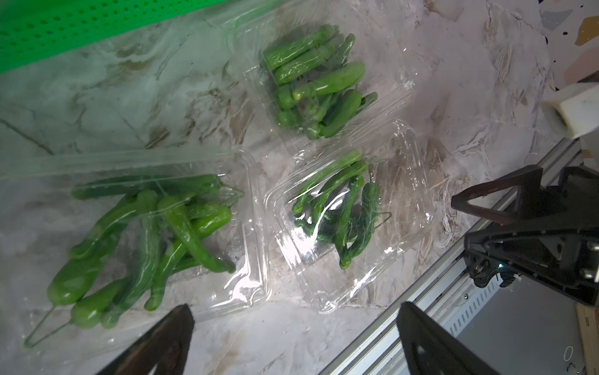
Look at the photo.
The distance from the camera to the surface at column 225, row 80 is 221 millimetres.
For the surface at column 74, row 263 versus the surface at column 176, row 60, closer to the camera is the surface at column 74, row 263.
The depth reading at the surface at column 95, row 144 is 188 millimetres.
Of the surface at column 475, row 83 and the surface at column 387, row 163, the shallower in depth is the surface at column 387, row 163.
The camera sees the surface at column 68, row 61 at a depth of 179 millimetres.
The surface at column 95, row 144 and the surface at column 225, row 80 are 130 millimetres apart.
